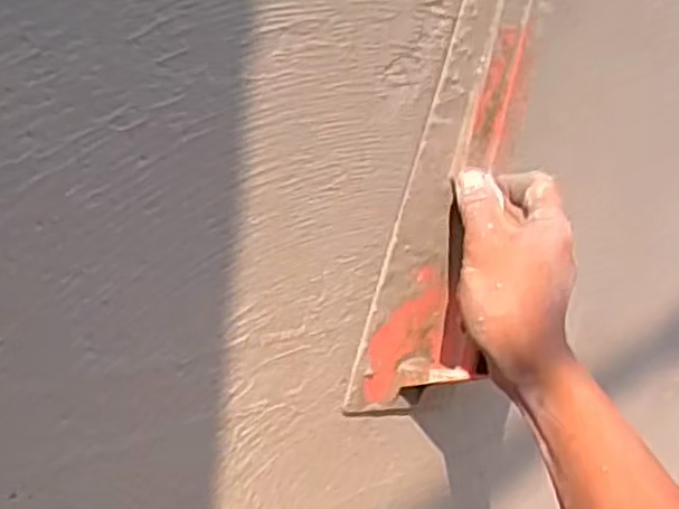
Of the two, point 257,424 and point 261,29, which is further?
point 257,424

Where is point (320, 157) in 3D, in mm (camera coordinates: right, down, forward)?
(-9, -47, 417)

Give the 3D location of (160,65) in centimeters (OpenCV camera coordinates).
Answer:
(-7.1, -7.4, 34.0)

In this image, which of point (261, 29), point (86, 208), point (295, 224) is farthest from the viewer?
point (295, 224)

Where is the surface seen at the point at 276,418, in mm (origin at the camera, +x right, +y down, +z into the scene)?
(-35, 92, 446)

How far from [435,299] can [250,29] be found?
0.713 ft

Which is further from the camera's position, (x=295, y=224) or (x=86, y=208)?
(x=295, y=224)

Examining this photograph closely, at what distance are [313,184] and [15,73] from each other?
6.26 inches

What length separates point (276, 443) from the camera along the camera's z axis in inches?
17.75

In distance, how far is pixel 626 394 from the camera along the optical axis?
91.4 centimetres

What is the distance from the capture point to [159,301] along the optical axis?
1.201 feet

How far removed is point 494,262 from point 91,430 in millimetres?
223

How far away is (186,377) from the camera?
389mm

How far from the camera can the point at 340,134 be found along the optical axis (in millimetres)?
423

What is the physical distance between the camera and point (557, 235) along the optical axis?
45.2cm

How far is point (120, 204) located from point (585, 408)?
0.760 feet

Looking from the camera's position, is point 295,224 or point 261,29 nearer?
point 261,29

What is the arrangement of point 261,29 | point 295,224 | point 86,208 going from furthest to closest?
point 295,224, point 261,29, point 86,208

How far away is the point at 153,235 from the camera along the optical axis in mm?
357

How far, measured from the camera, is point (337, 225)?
439 millimetres

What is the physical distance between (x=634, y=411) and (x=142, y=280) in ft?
2.359

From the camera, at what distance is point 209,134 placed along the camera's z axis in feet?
1.201
